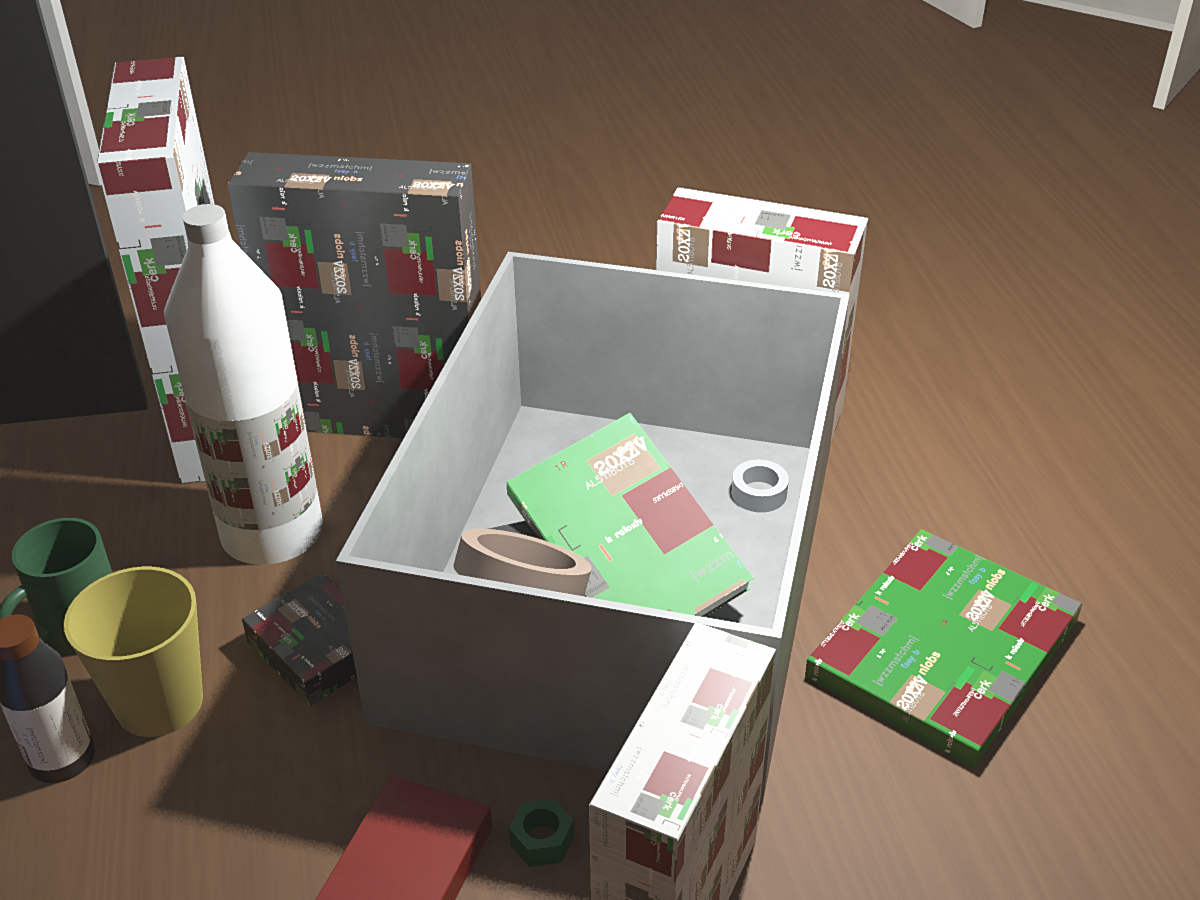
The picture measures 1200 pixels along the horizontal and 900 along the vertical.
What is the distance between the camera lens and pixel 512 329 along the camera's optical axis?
126.9 centimetres

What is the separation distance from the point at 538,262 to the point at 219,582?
0.385 meters

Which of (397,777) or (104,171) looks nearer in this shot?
(397,777)

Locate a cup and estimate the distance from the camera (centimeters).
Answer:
[135,626], 106.0 centimeters

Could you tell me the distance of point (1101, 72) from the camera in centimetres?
189.6

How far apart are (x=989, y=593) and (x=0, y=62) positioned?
0.825 metres

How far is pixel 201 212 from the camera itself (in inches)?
40.12

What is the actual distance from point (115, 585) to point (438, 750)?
26.8cm

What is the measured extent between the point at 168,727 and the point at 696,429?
0.538 m

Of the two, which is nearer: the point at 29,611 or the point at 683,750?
the point at 683,750

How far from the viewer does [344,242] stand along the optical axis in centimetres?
117.7

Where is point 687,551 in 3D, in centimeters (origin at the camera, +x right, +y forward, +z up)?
(6.9, 110.3, -8.0)

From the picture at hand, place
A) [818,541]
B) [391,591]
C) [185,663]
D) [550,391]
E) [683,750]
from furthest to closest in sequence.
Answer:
[550,391]
[818,541]
[185,663]
[391,591]
[683,750]

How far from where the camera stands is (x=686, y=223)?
120.0 centimetres

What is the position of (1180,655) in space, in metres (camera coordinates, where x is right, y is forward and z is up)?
(0.453, 1.096, -0.160)

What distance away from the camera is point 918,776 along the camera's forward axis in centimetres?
101.0

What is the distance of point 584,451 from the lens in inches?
44.94

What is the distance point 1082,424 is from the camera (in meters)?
1.317
